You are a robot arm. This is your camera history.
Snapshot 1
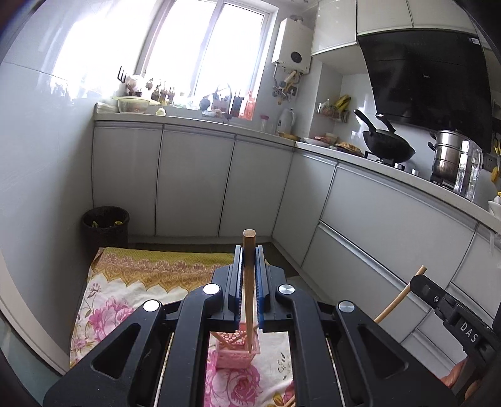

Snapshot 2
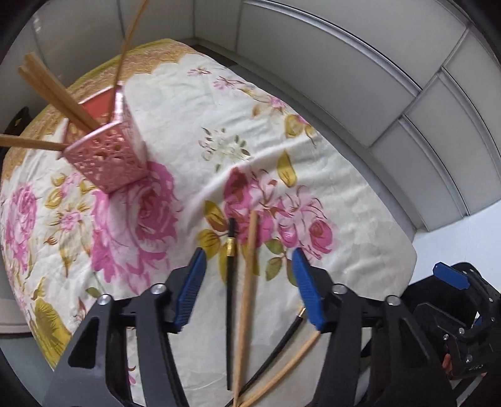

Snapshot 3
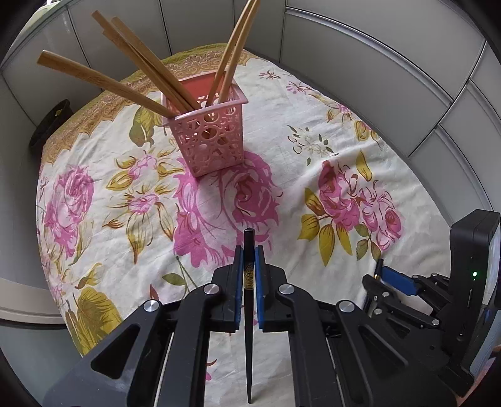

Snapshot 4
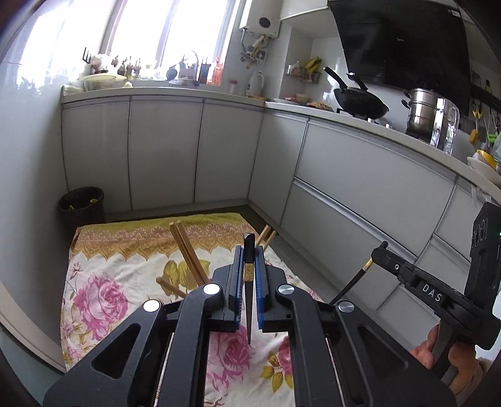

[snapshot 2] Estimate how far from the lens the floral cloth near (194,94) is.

Its depth is about 275 millimeters.

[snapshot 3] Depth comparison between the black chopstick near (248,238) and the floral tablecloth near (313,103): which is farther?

My answer is the floral tablecloth.

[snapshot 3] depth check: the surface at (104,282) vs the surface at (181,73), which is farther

The surface at (181,73) is the more distant one.

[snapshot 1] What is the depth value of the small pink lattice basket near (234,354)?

About 267 millimeters from the camera.

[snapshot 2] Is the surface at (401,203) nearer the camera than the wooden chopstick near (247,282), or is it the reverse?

Pretty sure it's the wooden chopstick near (247,282).

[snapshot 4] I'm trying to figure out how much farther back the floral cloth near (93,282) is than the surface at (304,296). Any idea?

Looks like 253 millimeters.

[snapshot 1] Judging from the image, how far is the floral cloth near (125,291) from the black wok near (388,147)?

Best guess: 1216 millimeters.

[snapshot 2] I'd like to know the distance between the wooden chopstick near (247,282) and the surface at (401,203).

That's roughly 758 millimeters.

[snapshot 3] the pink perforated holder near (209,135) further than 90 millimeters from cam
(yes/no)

Yes

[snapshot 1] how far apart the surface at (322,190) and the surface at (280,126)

Roughly 869 millimeters in a straight line.

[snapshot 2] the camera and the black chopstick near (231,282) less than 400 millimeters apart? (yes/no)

Yes

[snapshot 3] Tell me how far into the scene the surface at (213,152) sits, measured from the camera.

Maybe 210 millimeters.

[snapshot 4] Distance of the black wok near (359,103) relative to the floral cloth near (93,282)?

Best guess: 1253 millimeters.

